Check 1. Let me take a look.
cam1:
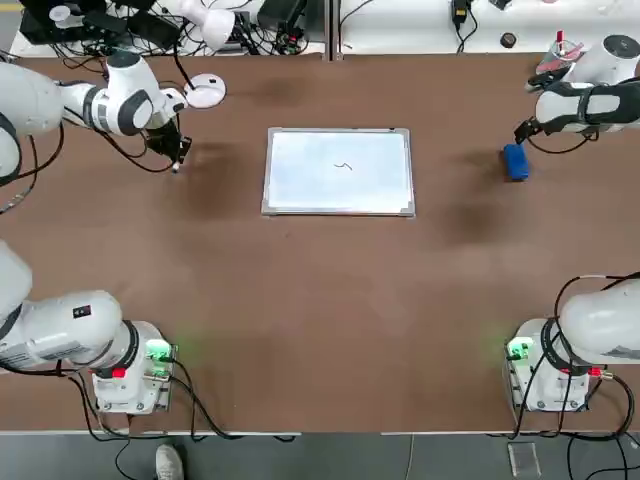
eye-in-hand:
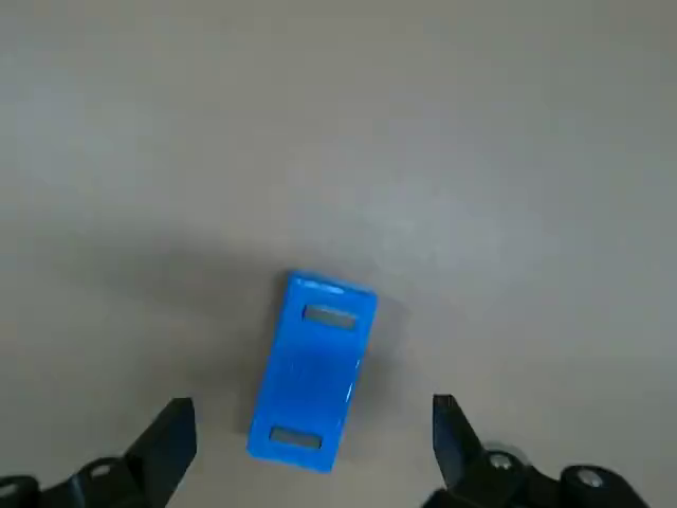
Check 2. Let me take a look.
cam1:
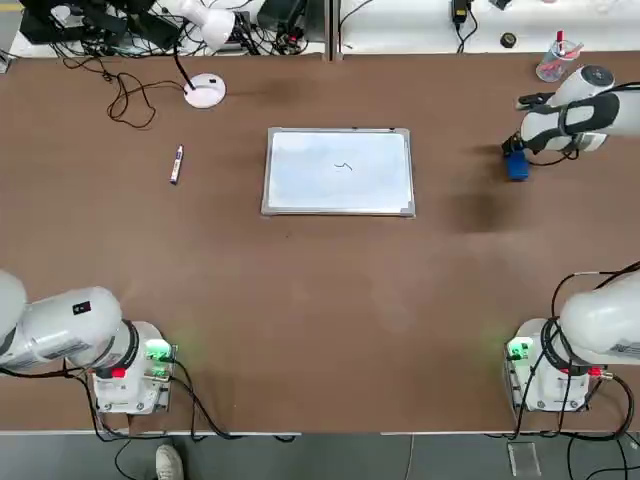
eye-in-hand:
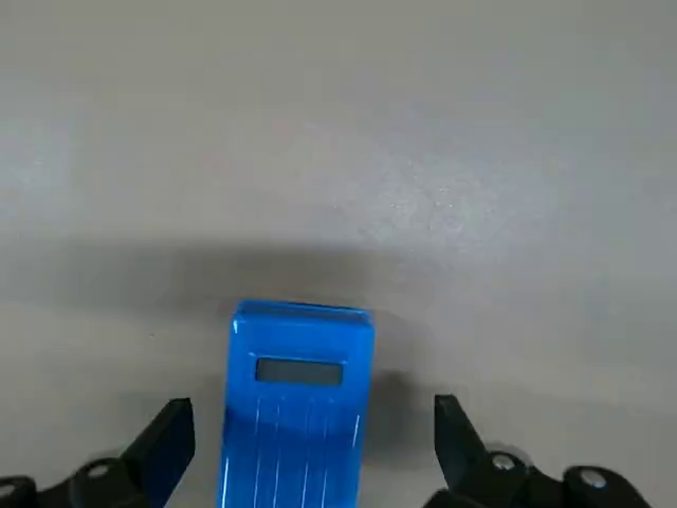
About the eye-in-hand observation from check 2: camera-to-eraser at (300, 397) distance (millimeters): 144
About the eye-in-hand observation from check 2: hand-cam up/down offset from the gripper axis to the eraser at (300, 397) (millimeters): up: 6
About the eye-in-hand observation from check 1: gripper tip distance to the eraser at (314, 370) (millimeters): 74
